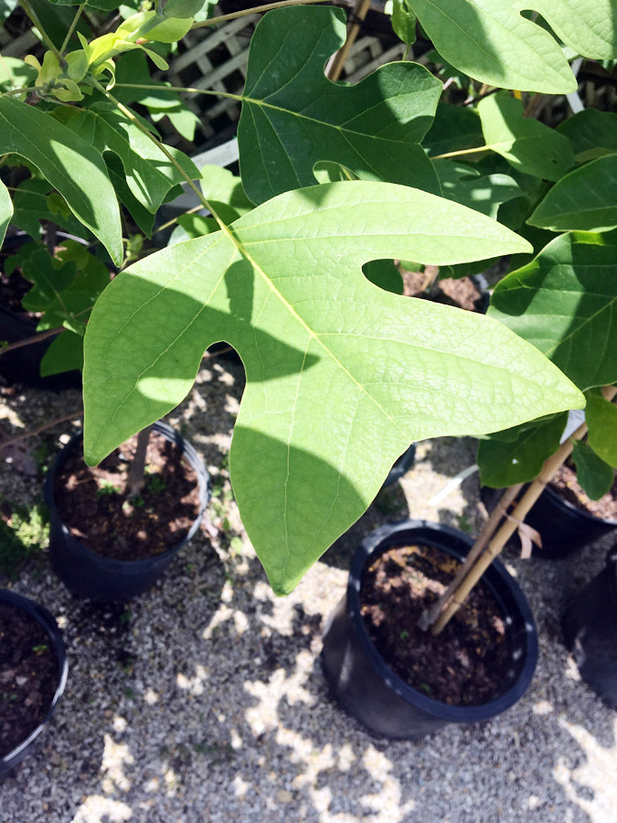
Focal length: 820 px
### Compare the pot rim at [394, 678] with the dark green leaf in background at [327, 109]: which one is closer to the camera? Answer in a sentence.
Checking the pot rim at [394, 678] against the dark green leaf in background at [327, 109], the one with less depth is the dark green leaf in background.

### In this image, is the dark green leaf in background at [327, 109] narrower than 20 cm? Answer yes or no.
yes

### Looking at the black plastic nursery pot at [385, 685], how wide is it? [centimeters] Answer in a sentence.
The black plastic nursery pot at [385, 685] is approximately 23.8 cm in width.

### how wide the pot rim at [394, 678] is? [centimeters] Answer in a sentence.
The estimated width of the pot rim at [394, 678] is 24.2 cm.

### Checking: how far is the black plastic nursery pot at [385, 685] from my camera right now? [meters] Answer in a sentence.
In camera coordinates, the black plastic nursery pot at [385, 685] has a depth of 0.869 m.

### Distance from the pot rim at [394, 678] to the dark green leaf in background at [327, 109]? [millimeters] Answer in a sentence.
The estimated distance from the pot rim at [394, 678] to the dark green leaf in background at [327, 109] is 580 mm.

